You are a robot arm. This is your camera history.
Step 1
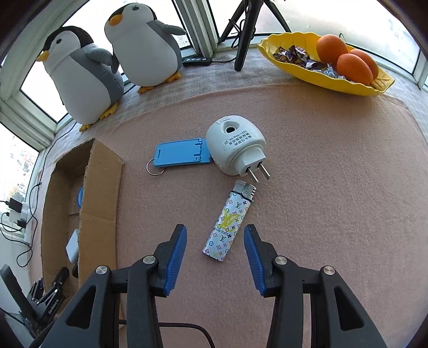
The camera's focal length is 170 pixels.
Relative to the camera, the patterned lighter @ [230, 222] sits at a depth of 15 cm.
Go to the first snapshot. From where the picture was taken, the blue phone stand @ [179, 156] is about 19 cm away.
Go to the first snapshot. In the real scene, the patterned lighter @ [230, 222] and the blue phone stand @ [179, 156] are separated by 10 cm, point to point.
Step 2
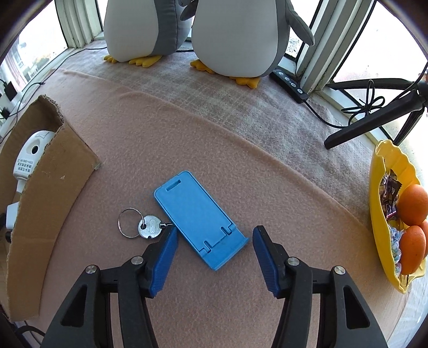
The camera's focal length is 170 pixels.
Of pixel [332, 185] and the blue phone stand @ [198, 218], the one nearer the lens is the blue phone stand @ [198, 218].
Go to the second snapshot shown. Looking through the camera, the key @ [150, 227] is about 12 cm away.
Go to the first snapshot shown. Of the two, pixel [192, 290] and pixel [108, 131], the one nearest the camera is pixel [192, 290].
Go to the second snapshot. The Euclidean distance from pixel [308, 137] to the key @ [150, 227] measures 19 cm.
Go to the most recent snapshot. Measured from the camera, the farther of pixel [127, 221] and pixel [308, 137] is pixel [308, 137].
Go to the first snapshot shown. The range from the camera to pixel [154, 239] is 17 cm.
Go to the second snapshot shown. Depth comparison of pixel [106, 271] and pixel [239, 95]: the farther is pixel [239, 95].
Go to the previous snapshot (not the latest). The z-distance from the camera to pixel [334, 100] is 18 cm.
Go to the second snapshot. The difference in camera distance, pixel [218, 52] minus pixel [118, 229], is 4 cm.
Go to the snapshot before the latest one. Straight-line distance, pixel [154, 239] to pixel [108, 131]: 25 cm.
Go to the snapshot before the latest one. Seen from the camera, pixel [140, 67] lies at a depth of 24 cm.
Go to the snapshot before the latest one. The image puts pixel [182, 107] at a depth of 24 cm.
